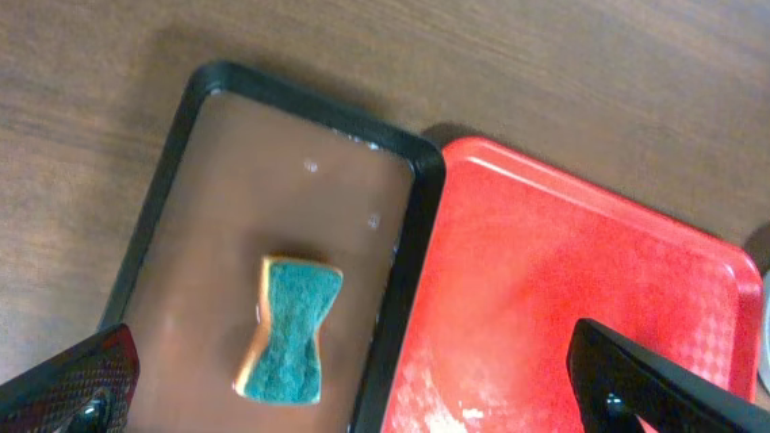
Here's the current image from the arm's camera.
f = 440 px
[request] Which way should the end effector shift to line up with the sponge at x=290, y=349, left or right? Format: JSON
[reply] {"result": "left"}
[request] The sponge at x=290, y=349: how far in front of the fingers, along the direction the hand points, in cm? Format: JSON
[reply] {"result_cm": 13.7}
